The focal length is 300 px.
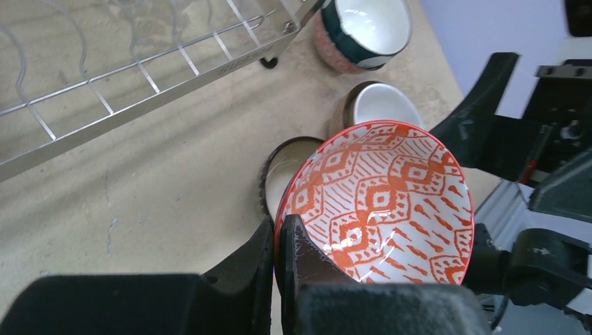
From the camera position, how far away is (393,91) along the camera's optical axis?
0.367 metres

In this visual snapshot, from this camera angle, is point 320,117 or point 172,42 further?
point 320,117

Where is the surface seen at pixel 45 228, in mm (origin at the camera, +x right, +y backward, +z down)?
(-188, -219, 43)

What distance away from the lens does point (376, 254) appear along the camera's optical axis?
178mm

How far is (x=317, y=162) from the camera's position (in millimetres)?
161

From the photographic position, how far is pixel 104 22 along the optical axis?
0.895 ft

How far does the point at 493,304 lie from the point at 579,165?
423 mm

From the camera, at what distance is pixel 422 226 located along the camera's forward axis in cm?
17.9

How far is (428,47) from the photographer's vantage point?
0.586m

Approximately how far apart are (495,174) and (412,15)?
452 millimetres

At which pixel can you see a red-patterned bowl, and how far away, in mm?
(380, 202), 182 mm

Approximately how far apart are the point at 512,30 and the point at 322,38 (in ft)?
1.356

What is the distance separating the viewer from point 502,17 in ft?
1.777

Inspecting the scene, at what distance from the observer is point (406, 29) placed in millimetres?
376

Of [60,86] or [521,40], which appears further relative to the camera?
[521,40]

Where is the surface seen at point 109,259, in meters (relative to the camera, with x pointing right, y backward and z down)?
(-0.151, -0.236, 0.070)

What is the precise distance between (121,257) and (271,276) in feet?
0.678

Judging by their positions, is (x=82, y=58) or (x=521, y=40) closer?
(x=82, y=58)
